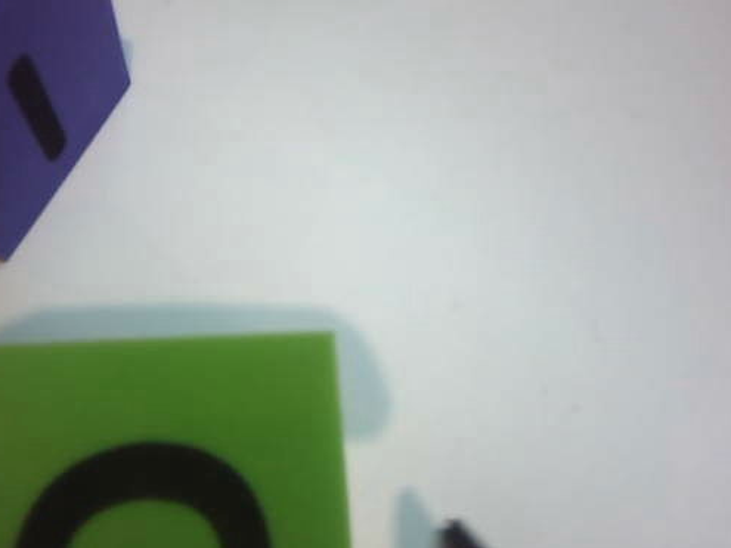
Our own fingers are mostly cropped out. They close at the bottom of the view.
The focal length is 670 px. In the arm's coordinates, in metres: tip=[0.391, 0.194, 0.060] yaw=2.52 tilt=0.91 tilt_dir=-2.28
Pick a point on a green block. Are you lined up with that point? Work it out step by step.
Green block: at (135, 486)
Going straight down, the gripper lands at: (210, 542)
Offset right in the image: about -0.010 m
Offset up in the image: about 0.007 m
Image right, in the arm's axes = (cos(yaw), sin(yaw)) = (cos(2.52), sin(2.52)) = (-0.813, 0.582)
Image up, in the arm's axes = (-sin(yaw), cos(yaw)) = (-0.582, -0.813)
Move = offset right * image right + offset up * image up = -0.010 * (-0.813, 0.582) + 0.007 * (-0.582, -0.813) = (0.004, -0.012) m
New position = tip + move = (0.391, 0.194) + (0.004, -0.012) = (0.395, 0.182) m
Distance to move = sqrt(0.004^2 + (-0.012)^2) = 0.013 m
Lined up (within 0.02 m)? 0.013 < 0.02, so yes
